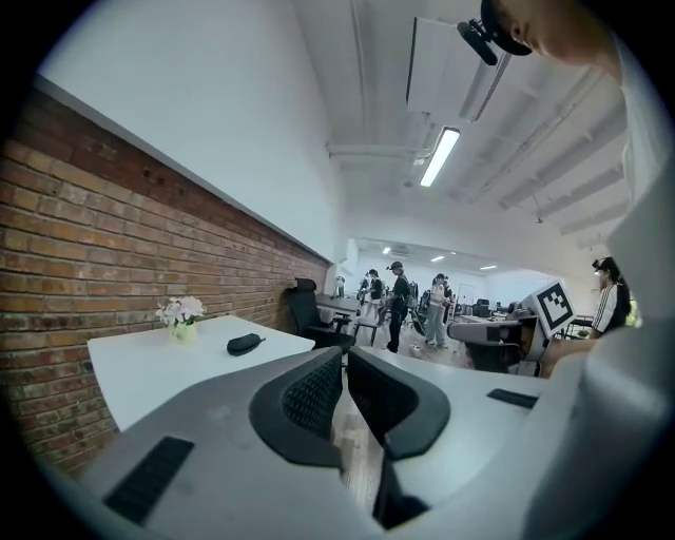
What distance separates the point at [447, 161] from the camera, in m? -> approx. 2.18 m
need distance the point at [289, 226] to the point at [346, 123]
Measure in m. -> approx. 1.84 m
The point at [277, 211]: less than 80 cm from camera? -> no
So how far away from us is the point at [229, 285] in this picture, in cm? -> approx. 95 cm
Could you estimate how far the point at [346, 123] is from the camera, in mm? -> approx. 1827 mm
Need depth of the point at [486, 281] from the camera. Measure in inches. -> approx. 160 in
